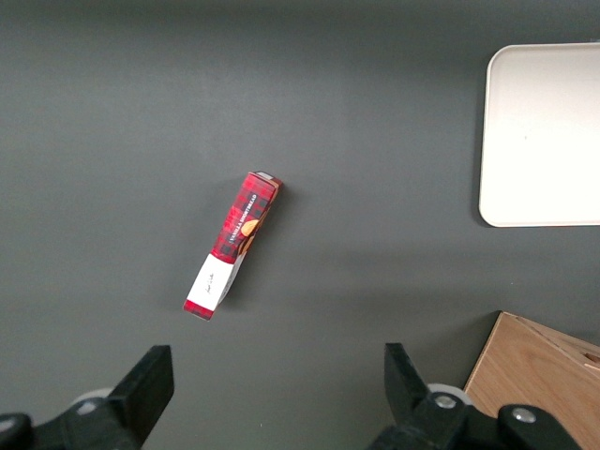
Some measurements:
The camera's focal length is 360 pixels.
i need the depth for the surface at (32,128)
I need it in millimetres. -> 541 millimetres
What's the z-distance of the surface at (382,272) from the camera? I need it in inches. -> 22.8 inches
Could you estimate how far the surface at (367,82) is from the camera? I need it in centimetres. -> 53.5 centimetres
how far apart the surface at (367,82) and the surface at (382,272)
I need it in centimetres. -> 29.1 centimetres
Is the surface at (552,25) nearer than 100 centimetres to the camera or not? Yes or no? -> yes
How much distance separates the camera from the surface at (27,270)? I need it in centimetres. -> 57.3 centimetres
